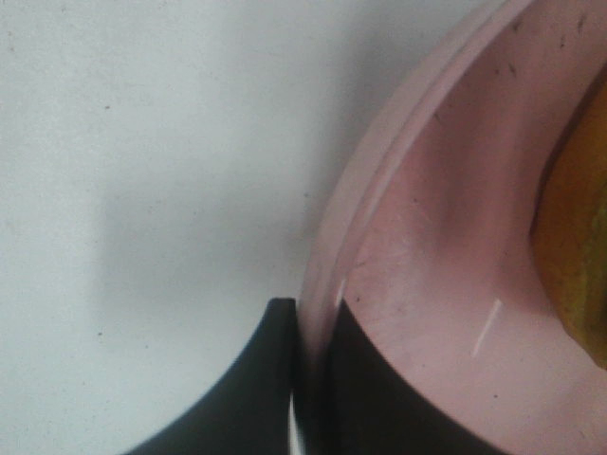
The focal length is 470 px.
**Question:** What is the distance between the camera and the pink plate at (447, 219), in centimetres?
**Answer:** 12.1 centimetres.

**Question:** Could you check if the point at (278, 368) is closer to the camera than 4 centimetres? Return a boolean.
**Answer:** False

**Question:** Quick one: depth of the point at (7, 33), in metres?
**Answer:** 0.124 metres.

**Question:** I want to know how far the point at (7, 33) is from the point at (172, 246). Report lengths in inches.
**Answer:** 2.8 inches.

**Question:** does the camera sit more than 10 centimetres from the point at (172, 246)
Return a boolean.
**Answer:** True

